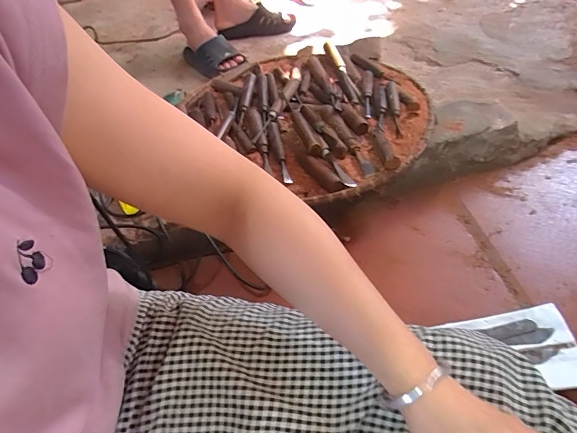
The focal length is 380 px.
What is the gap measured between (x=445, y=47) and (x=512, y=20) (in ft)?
1.05

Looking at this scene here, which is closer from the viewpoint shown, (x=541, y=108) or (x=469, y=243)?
(x=469, y=243)

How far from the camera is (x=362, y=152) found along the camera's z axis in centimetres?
66.1

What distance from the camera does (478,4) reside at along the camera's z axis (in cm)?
122.7

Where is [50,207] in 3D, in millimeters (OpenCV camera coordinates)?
(-128, -5, 209)

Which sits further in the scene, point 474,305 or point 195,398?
point 474,305

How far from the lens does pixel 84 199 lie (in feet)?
0.73

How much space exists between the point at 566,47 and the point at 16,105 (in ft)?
4.32

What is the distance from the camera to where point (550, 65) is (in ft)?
3.22

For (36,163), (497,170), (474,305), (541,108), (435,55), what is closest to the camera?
(36,163)

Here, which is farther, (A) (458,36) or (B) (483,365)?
(A) (458,36)

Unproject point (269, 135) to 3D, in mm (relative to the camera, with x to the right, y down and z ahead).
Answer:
(-34, -150, 709)

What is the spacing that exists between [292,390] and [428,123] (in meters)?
0.55

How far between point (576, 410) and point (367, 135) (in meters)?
0.48

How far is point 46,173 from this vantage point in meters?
0.20

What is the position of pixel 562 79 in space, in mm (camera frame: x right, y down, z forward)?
(679, -339, 936)

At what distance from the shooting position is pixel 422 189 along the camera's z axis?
2.396ft

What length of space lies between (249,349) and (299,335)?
0.163ft

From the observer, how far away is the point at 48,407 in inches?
8.59

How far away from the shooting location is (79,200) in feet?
0.72

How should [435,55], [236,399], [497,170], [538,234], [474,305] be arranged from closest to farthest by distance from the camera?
[236,399], [474,305], [538,234], [497,170], [435,55]

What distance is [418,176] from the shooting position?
72.5cm

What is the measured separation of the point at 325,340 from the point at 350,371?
0.116ft
